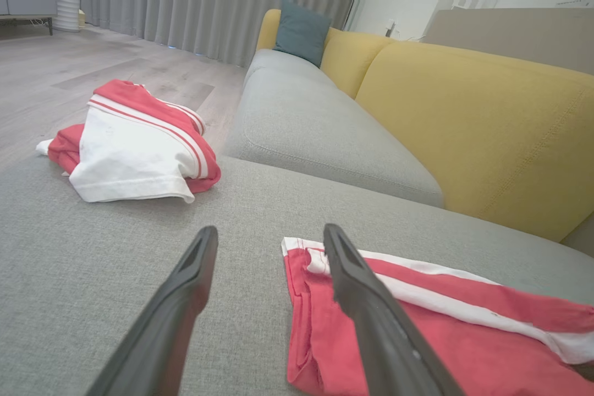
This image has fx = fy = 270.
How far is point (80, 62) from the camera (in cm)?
179.8
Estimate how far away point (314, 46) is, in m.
2.396
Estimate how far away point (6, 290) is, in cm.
17.0
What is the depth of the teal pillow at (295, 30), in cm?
242.4
